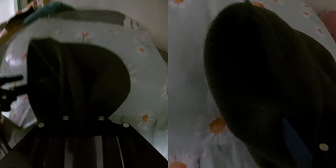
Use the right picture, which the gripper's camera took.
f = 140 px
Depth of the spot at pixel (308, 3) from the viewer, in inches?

Approx. 36.5 in

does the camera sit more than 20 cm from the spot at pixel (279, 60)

Nope

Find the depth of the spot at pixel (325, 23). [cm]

Approx. 77.1 cm

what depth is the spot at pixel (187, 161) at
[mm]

Approx. 118 mm

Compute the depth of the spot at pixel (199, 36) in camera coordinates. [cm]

Approx. 15.5 cm

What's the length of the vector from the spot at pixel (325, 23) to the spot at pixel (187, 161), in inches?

Approx. 39.3 in

